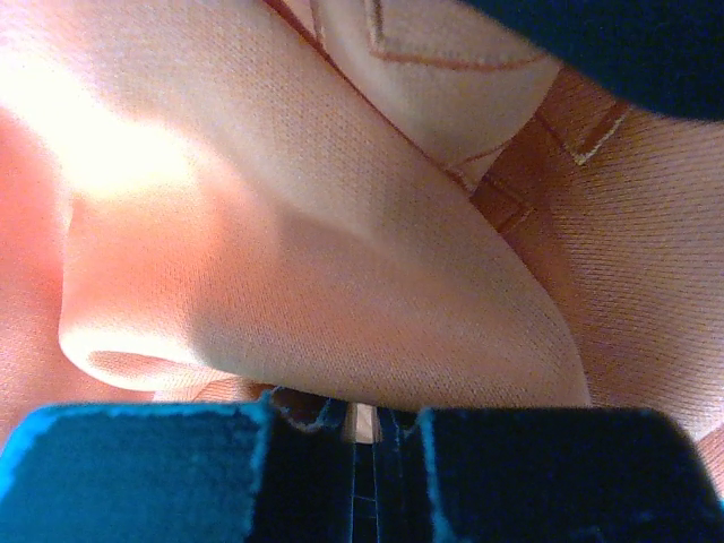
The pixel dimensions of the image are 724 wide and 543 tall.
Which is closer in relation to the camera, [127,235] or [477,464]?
[477,464]

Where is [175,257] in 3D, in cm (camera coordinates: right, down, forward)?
(-3.9, -0.4, 9.0)

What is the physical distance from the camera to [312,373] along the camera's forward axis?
3.12 inches

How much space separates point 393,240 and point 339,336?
0.019 meters

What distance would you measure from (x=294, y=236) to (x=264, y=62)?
1.15 inches

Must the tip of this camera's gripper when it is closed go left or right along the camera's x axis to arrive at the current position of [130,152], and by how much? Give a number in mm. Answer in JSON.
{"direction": "left", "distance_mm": 48}

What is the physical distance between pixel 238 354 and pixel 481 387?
0.044 metres

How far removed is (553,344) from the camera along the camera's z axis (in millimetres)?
77

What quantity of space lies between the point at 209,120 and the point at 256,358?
0.142ft

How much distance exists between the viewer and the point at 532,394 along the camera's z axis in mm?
75

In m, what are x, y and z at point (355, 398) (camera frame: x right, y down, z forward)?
(-0.002, 0.022, 0.079)

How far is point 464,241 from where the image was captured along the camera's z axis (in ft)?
0.255

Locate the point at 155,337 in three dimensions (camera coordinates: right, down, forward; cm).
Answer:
(-4.3, 1.3, 8.9)

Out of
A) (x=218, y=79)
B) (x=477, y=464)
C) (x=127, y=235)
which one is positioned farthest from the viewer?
(x=127, y=235)

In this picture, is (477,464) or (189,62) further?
(189,62)

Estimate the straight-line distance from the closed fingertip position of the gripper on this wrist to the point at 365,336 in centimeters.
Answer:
7.2

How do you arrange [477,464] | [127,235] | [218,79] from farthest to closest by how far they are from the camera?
[127,235]
[218,79]
[477,464]

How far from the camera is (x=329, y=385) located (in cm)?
7.9

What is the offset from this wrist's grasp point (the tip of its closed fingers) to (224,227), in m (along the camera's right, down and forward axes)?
(-0.027, -0.026, -0.063)

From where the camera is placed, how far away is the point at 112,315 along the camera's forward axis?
0.092 m

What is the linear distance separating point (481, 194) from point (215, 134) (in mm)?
54

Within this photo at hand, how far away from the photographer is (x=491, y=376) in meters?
0.075

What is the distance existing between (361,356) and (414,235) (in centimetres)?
2.3

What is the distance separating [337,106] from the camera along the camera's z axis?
70 mm

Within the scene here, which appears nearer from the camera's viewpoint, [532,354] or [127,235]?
[532,354]

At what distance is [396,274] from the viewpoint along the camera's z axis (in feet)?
0.255
